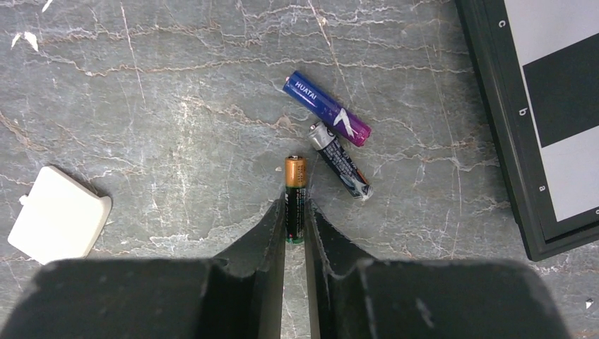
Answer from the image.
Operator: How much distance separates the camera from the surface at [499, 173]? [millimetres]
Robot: about 150 mm
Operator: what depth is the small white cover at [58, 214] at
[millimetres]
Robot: about 148 mm
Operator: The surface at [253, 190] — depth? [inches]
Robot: about 6.0 in
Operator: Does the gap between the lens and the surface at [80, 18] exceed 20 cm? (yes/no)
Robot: no
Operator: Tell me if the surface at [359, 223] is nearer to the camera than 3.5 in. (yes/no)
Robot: no
